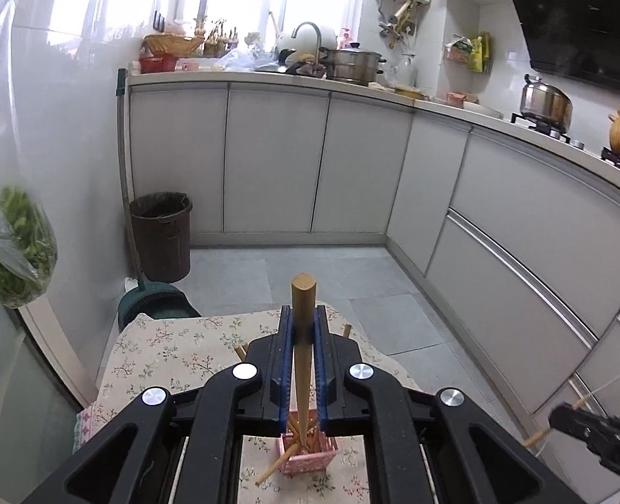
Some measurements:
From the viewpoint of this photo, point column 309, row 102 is 1051 mm away.
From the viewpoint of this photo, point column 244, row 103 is 994 mm away.
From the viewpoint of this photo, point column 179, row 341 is 514 mm away.
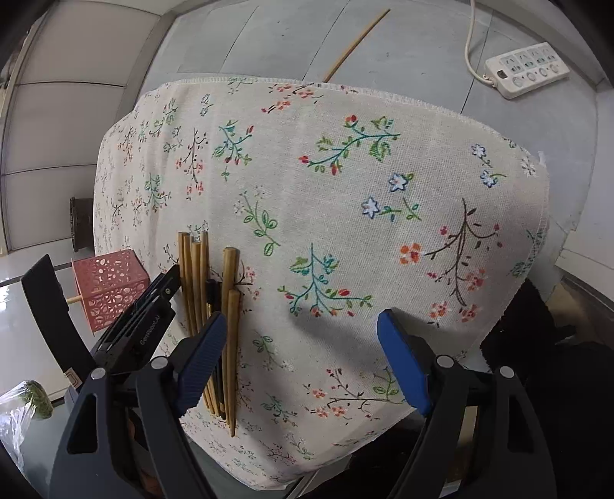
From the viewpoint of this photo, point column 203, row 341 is 89 mm away.
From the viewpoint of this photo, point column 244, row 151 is 143 mm away.
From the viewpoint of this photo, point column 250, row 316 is 170 mm away.
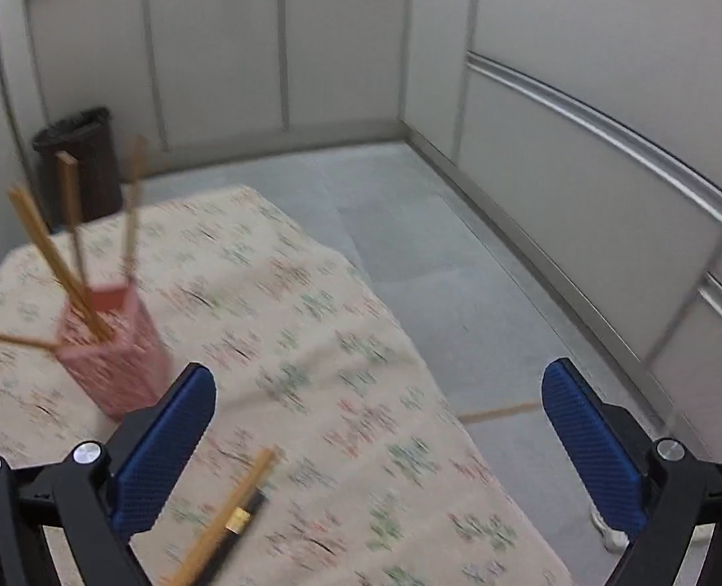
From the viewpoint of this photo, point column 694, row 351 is 450 mm away.
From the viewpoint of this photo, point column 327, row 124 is 1265 mm away.
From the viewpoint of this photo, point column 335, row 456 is 307 mm away.
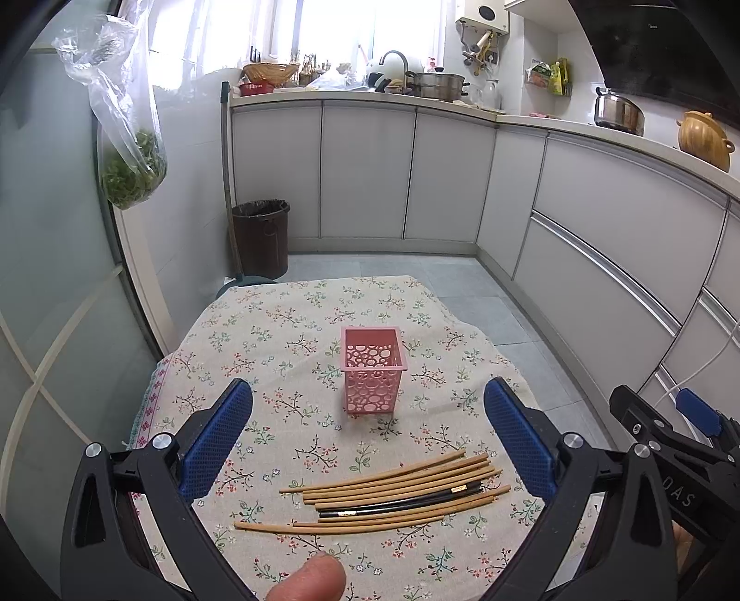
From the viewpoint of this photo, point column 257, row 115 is 952 mm away.
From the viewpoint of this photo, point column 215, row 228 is 967 mm away.
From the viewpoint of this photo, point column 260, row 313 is 535 mm away.
